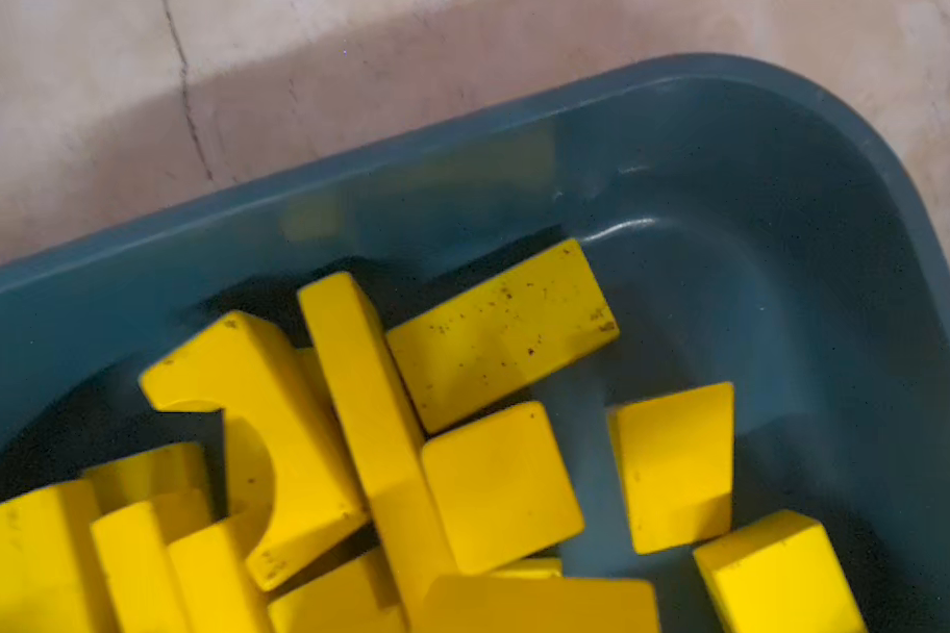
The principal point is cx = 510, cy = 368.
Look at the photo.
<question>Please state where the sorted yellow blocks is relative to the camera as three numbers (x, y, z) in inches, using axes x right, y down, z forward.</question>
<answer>[-0.2, 1.0, 6.0]</answer>
